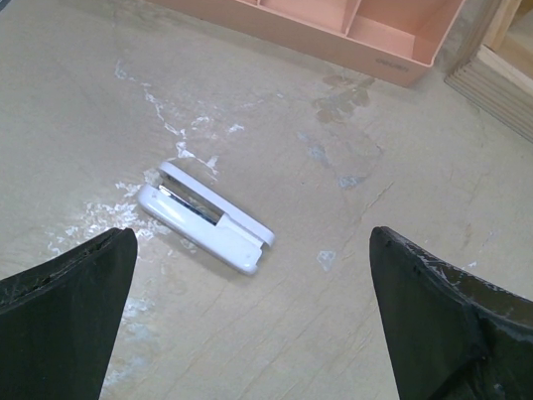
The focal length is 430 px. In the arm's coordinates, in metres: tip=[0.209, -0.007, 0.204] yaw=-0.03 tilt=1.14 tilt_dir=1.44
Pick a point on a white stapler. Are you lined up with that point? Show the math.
White stapler: at (181, 201)
Spot straight below the gripper: (208, 270)
Offset right in the picture ~ -0.024 m
Offset up in the picture ~ 0.048 m
Picture right, in the arm's axes = (cos(yaw), sin(yaw)) = (cos(-0.03), sin(-0.03)) = (1.000, -0.030)
Picture up, in the arm's axes = (-sin(yaw), cos(yaw)) = (0.030, 1.000)
Move = offset right * picture right + offset up * picture up = -0.024 * (1.000, -0.030) + 0.048 * (0.030, 1.000) = (-0.023, 0.049) m
Target = tip + move = (0.209, -0.007) + (-0.023, 0.049) = (0.186, 0.042) m
Distance to move = sqrt((-0.023)**2 + 0.049**2) = 0.054 m
Lined up (within 0.02 m)? 0.054 >= 0.02, so no
